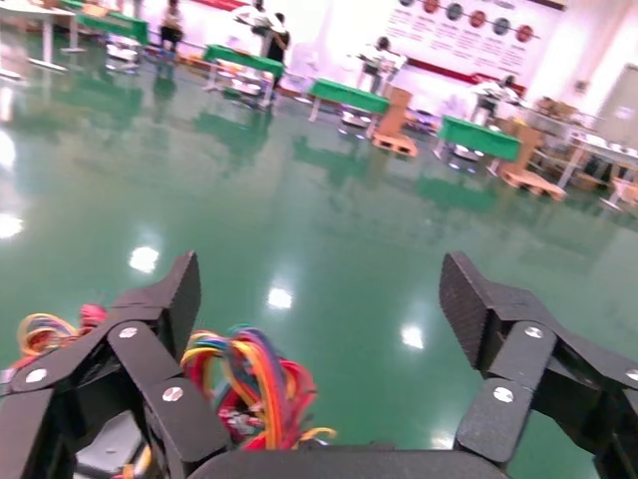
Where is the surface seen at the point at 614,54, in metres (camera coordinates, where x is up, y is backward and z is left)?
(2.162, -5.286, -3.442)

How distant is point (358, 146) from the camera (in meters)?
4.329

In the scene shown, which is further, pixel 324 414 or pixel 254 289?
pixel 254 289

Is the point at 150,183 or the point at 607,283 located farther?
the point at 607,283

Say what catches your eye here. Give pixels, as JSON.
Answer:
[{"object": "wires", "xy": [249, 383]}]

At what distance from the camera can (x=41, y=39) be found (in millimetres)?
4642

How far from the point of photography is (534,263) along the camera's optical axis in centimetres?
302.5

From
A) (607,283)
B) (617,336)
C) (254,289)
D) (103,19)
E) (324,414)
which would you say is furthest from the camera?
(103,19)

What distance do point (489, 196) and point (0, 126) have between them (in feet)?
12.675

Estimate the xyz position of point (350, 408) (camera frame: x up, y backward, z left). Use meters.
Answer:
(-0.583, -1.499, -0.106)

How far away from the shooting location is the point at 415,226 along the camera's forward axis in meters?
3.030

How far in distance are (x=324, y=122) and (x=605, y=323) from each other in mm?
3218

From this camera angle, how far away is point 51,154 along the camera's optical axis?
8.153ft

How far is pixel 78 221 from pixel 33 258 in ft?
1.144

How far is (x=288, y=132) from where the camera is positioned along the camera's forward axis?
4107mm

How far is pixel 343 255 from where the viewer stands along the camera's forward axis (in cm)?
238.7

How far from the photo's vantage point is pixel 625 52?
526.1 cm

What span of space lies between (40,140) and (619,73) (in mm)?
6094
